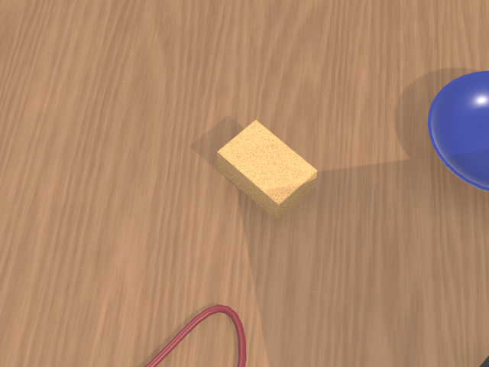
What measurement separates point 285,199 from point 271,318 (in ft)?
0.318

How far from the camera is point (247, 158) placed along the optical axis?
2.268 feet

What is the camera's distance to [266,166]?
688mm

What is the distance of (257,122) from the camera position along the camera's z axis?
710mm

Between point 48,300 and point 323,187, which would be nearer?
point 48,300

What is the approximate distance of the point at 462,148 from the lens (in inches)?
28.73

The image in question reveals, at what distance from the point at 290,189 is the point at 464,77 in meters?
0.197

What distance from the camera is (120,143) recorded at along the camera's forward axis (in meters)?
0.734

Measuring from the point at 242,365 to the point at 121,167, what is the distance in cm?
21.0

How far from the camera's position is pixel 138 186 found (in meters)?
0.712

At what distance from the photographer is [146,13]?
810 millimetres

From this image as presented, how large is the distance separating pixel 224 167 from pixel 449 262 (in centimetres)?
20.6

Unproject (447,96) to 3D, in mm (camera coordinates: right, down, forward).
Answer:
(182, -78, 734)

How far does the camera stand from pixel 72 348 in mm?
638

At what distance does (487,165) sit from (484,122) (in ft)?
0.150

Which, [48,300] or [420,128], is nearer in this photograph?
[48,300]

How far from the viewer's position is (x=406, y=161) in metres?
0.727

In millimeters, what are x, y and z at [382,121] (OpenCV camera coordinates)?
(126, -56, 748)

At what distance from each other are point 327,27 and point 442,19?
4.54 inches

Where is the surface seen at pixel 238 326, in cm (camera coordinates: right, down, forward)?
(-0.4, 11.2, 64.2)

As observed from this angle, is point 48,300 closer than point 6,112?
Yes
